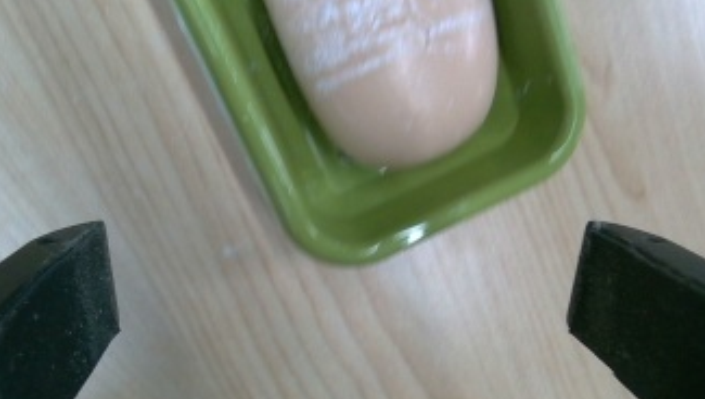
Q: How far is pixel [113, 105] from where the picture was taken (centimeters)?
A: ~14.3 cm
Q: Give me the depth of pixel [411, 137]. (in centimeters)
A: ~13.0 cm
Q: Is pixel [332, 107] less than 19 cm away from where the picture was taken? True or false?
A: true
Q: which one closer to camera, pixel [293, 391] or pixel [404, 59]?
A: pixel [404, 59]
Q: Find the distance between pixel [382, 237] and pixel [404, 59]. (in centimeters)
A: ~4.7 cm
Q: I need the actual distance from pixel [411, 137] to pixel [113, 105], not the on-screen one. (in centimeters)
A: ~9.2 cm
